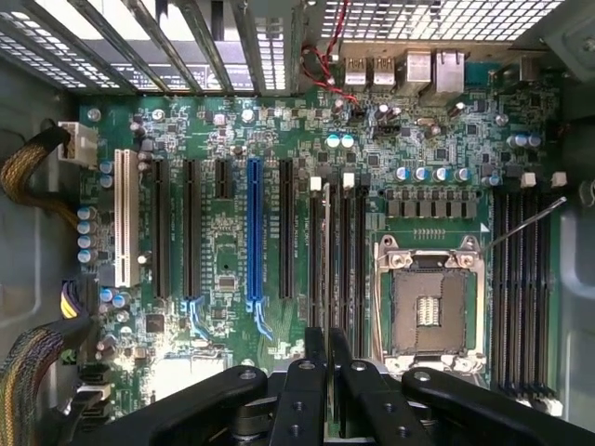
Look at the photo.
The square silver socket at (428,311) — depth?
About 24.4 centimetres
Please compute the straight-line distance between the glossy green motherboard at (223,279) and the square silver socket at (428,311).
About 13.8 centimetres
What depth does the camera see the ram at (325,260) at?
About 23.5 centimetres
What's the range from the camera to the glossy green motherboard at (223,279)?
About 24.1 centimetres
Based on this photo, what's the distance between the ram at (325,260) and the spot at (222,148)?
About 10.0 centimetres
